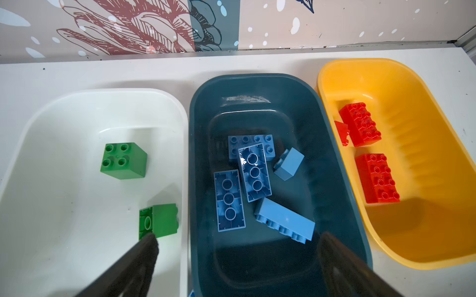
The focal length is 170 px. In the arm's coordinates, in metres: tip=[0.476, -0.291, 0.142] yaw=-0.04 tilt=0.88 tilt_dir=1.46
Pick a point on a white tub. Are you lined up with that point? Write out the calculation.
White tub: pixel (77, 113)
Spot straight below the gripper: (226, 232)
Error right in the image ≈ -0.185 m
Error up in the image ≈ 0.123 m
Image right, in the arm's axes = (cos(yaw), sin(yaw)) = (cos(-0.04), sin(-0.04)) = (0.999, -0.040)
Image up, in the arm's axes = (-sin(yaw), cos(yaw)) = (0.040, 0.999)
Move = error right * image right + error up * image up = -0.185 * (0.999, -0.040) + 0.123 * (0.040, 0.999) = (-0.180, 0.130) m
Goal = tip + move = (0.476, -0.291) + (-0.180, 0.130) = (0.296, -0.161) m
Length of the move = sqrt((-0.180)^2 + 0.130^2) = 0.222 m
Lined up (within 0.02 m)? 0.222 >= 0.02, so no
